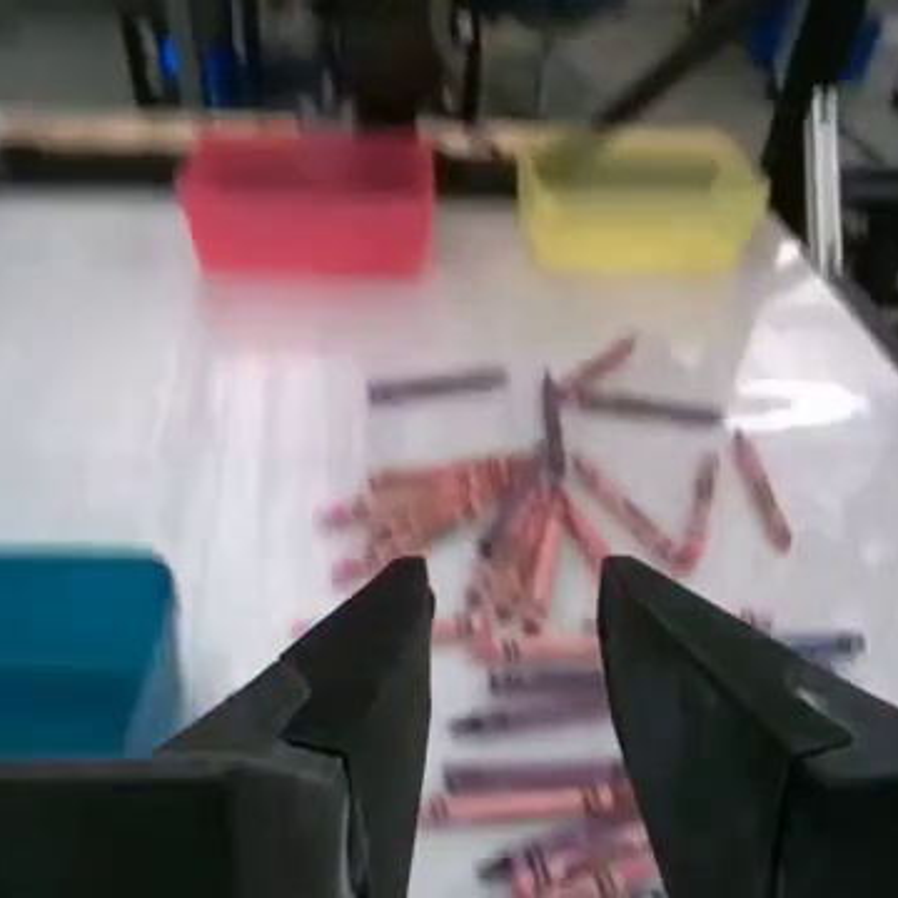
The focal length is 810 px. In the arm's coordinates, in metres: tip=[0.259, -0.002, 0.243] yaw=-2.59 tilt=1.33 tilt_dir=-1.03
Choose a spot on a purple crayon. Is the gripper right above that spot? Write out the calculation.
Purple crayon: at (557, 774)
Going straight down, the gripper lands: below the image
Error right in the image ≈ 0.051 m
Error up in the image ≈ 0.127 m
Image right, in the arm's axes = (cos(yaw), sin(yaw)) = (cos(-2.59), sin(-2.59)) = (-0.852, -0.524)
Image up, in the arm's axes = (-sin(yaw), cos(yaw)) = (0.524, -0.852)
Move = error right × image right + error up × image up = 0.051 × (-0.852, -0.524) + 0.127 × (0.524, -0.852) = (0.023, -0.135) m
Goal = tip + move = (0.259, -0.002) + (0.023, -0.135) = (0.282, -0.137) m
Distance to move = √(0.023² + (-0.135)²) = 0.137 m
Lined up (within 0.02 m)? 0.137 ≥ 0.02, so no
